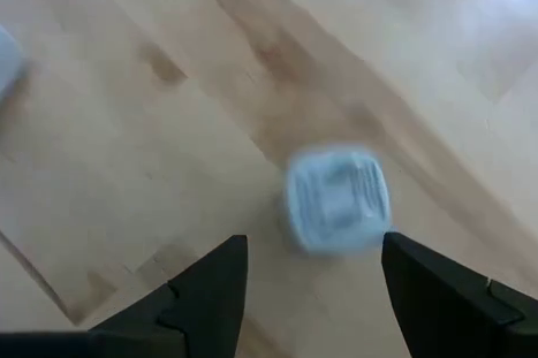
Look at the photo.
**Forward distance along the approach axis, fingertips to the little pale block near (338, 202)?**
0.5 in

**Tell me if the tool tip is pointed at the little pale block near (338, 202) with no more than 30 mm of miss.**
Yes

